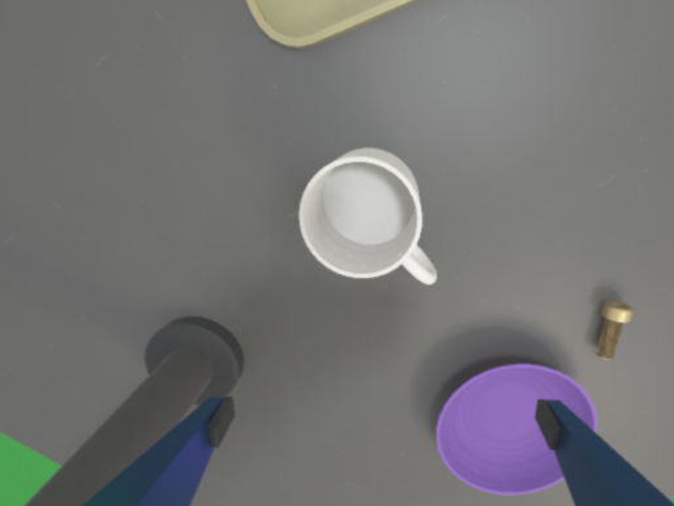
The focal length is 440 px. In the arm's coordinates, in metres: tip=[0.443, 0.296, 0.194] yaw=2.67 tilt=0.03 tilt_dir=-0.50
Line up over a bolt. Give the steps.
Bolt: at (613, 326)
Going straight down, the gripper lands at: (399, 214)
Offset right in the picture ≈ 0.196 m
Offset up in the picture ≈ -0.096 m
Picture right, in the arm's axes = (cos(yaw), sin(yaw)) = (cos(2.67), sin(2.67)) = (-0.891, 0.454)
Picture up, in the arm's axes = (-sin(yaw), cos(yaw)) = (-0.454, -0.891)
Move = offset right × picture right + offset up × picture up = 0.196 × (-0.891, 0.454) + (-0.096) × (-0.454, -0.891) = (-0.131, 0.175) m
Goal = tip + move = (0.443, 0.296) + (-0.131, 0.175) = (0.312, 0.471) m
Distance to move = √((-0.131)² + 0.175²) = 0.219 m
Lined up already (within 0.02 m)? 0.219 ≥ 0.02, so no
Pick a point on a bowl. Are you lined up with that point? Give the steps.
Bowl: at (506, 428)
Going straight down, the gripper lands at: (399, 214)
Offset right in the picture ≈ 0.115 m
Offset up in the picture ≈ -0.223 m
Picture right, in the arm's axes = (cos(yaw), sin(yaw)) = (cos(2.67), sin(2.67)) = (-0.891, 0.454)
Picture up, in the arm's axes = (-sin(yaw), cos(yaw)) = (-0.454, -0.891)
Move = offset right × picture right + offset up × picture up = 0.115 × (-0.891, 0.454) + (-0.223) × (-0.454, -0.891) = (-0.001, 0.251) m
Goal = tip + move = (0.443, 0.296) + (-0.001, 0.251) = (0.442, 0.547) m
Distance to move = √((-0.001)² + 0.251²) = 0.251 m
Lined up (within 0.02 m)? 0.251 ≥ 0.02, so no
